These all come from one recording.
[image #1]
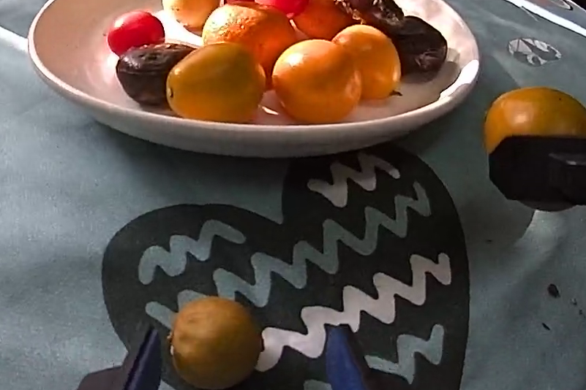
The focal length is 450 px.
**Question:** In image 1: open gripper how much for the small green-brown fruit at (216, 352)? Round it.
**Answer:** ~3 centimetres

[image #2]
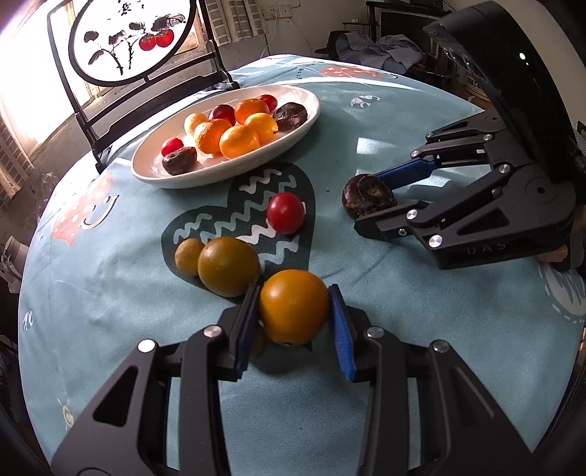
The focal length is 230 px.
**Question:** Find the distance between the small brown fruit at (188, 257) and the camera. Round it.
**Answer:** ~14 centimetres

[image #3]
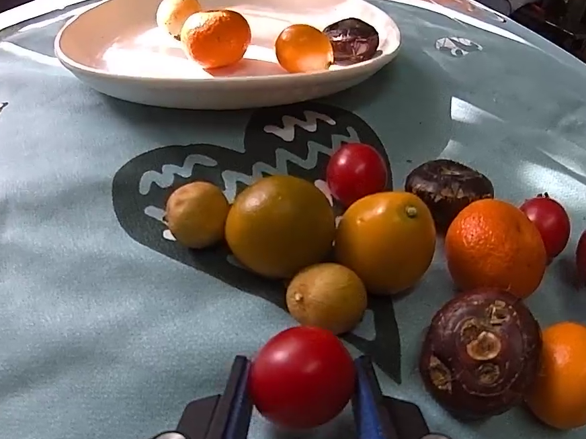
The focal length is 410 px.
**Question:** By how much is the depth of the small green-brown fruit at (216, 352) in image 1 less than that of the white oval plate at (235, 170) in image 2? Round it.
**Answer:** 6 centimetres

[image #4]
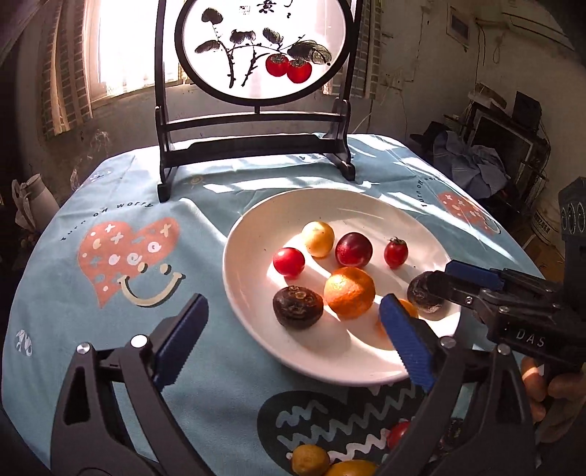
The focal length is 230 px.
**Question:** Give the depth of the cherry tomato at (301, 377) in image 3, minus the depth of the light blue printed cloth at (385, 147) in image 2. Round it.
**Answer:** -11 centimetres

